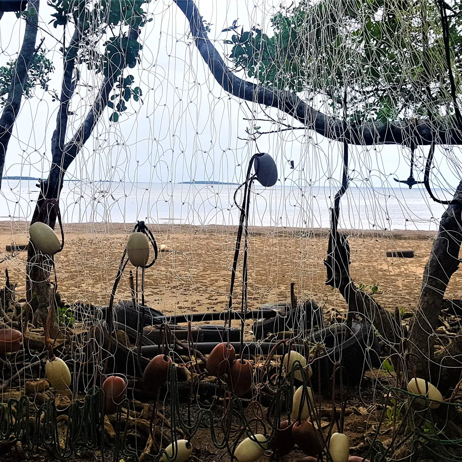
1. closer one? the black rubber tire at (345, 355) / the tree branch at (65, 94)
tree branch
2. Looking at this photo, what's the depth of the surface at (26, 92)? Report lengths in feet. A rough figure will do. Digits only.
12
3. The tree trunk at (354, 292) from the tree branch at (65, 94), distance? Report lengths in feet. A rough figure will do. Digits only.
6
4. What's the distance from my viewpoint to the tree trunk at (354, 292)? Report lengths in feet. A rough figure will do. Digits only.
12
5. Please give distance of the black rubber tire at (345, 355) from the surface at (421, 311). Report lengths in feet. A rough figure will do. Digits only.
2
6. Estimate how far the surface at (26, 92) lies from the surface at (74, 73) in the physical scene. Report lengths in feet. A rough figure will do. Digits only.
1
